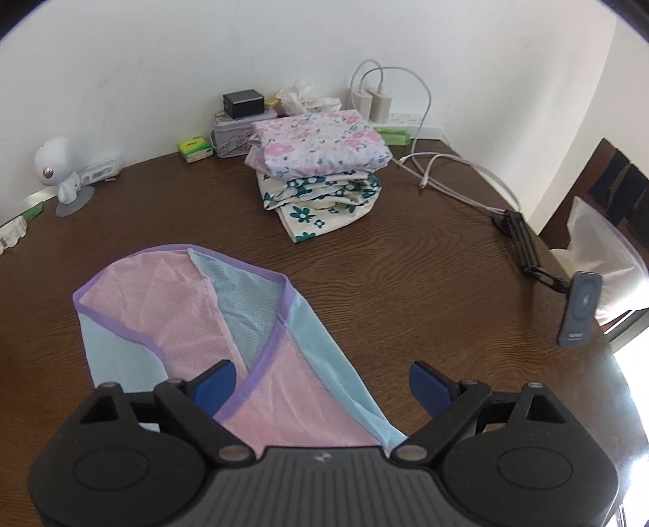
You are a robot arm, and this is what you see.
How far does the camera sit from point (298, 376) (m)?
0.25
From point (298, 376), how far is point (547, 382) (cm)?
28
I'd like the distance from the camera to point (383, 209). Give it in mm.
398
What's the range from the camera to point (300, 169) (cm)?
32
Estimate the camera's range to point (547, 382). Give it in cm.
26
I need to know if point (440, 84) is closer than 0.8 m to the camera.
yep
